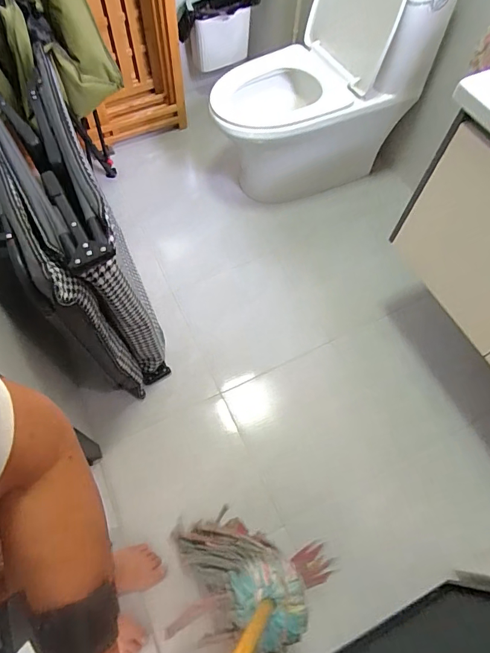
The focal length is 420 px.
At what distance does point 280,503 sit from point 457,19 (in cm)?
154.9

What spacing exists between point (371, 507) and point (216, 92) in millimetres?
1447

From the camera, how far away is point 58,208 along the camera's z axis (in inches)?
32.35

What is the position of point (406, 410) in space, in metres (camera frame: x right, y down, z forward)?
(0.487, 0.251, 1.343)

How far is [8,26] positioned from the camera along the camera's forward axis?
3.593 ft

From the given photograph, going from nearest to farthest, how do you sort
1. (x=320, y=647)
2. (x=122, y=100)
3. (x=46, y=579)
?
(x=46, y=579)
(x=320, y=647)
(x=122, y=100)

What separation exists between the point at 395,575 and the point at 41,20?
2.03 m

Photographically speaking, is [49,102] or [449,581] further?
[449,581]

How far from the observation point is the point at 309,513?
46.95 inches

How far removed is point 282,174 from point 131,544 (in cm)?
131.1

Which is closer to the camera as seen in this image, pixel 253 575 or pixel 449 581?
pixel 253 575

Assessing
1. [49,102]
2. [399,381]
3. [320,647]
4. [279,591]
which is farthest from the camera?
[399,381]

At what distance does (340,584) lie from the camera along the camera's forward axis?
44.34 inches

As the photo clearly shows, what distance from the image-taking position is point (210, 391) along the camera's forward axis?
1364 millimetres

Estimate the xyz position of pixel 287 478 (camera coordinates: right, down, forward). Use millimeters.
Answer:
(118, 430, 1250)

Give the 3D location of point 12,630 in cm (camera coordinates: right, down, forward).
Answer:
(-14.3, 18.5, 26.3)

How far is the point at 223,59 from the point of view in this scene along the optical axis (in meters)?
2.02

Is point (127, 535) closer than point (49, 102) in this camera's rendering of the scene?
No

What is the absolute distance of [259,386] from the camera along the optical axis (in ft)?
4.46

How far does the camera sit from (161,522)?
1196 millimetres

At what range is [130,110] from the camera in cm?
191.2

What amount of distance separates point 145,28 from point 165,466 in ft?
5.96

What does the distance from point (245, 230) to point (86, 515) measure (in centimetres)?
146.1
